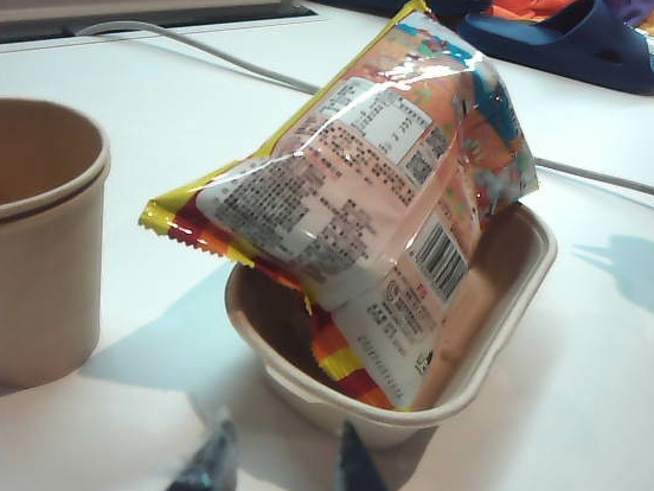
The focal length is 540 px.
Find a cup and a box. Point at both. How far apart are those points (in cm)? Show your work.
Cup: pixel (20, 249), depth ≈ 17.4 cm
Box: pixel (539, 252), depth ≈ 28.8 cm
Difference in the image plane ≈ 21.0 cm
Depth difference = 28.8 − 17.4 = 11.4 cm
Total distance = √(difference in the image plane² + depth difference²) = √(21.0² + 11.4²) = 23.9 cm
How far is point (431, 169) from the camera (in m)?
0.227
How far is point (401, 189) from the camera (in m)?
0.216
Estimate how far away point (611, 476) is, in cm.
23.8
